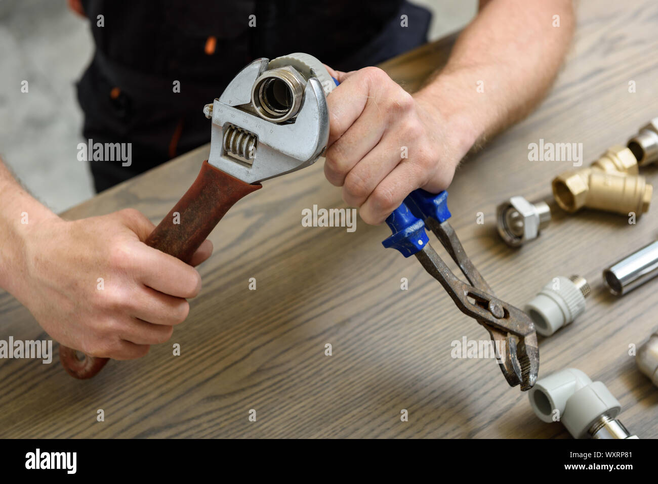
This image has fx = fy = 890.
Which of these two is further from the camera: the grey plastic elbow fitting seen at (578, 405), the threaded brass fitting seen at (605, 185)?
the threaded brass fitting
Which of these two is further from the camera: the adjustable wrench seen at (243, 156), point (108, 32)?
point (108, 32)
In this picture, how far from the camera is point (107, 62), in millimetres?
around 856mm
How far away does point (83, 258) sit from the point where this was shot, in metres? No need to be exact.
around 0.61m
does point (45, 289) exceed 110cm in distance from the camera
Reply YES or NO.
NO
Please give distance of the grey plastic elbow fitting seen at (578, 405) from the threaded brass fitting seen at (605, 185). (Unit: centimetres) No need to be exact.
around 20cm
